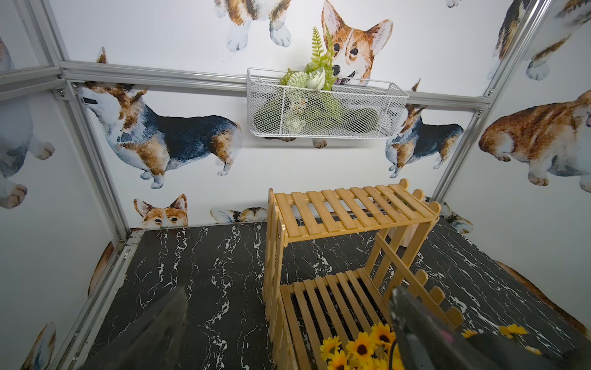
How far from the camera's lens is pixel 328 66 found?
0.451 metres

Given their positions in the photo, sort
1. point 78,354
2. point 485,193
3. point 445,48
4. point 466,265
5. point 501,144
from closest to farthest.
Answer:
point 78,354, point 445,48, point 466,265, point 501,144, point 485,193

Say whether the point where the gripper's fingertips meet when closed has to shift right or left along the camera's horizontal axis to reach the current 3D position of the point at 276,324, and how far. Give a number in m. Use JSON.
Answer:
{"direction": "left", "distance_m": 0.023}

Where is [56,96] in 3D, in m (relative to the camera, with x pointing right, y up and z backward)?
(-0.473, 0.160, -0.418)

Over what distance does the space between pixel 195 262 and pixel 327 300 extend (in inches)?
13.99

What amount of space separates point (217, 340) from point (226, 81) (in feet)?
1.755

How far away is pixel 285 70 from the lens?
536mm

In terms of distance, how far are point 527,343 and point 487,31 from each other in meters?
0.780

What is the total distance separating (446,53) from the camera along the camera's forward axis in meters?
0.617

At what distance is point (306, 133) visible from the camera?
1.648ft

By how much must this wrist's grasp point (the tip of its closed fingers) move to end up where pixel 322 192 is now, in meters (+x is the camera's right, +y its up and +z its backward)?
(0.062, 0.029, -0.290)

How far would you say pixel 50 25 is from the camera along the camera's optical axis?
0.390 m

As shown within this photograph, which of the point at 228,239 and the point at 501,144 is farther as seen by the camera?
the point at 501,144

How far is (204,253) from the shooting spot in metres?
0.587

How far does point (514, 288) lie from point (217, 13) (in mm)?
1046

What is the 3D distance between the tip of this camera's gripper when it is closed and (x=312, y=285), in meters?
0.473

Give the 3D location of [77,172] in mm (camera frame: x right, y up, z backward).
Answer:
(-492, 17, -479)

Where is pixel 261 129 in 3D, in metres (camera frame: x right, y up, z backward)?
(-0.063, 0.109, -0.471)

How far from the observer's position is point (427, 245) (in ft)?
2.321

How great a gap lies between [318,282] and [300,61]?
53.5 cm

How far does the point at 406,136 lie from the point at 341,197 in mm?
509

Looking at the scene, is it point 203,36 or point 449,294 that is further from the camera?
point 449,294

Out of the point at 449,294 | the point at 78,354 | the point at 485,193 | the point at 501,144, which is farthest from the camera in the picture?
the point at 485,193

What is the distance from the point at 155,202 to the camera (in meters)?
0.626

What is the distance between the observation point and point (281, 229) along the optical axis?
0.925ft

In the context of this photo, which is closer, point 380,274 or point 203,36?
point 203,36

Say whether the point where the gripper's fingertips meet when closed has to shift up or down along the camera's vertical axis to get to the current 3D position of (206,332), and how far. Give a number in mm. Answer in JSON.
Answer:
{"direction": "down", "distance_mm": 245}
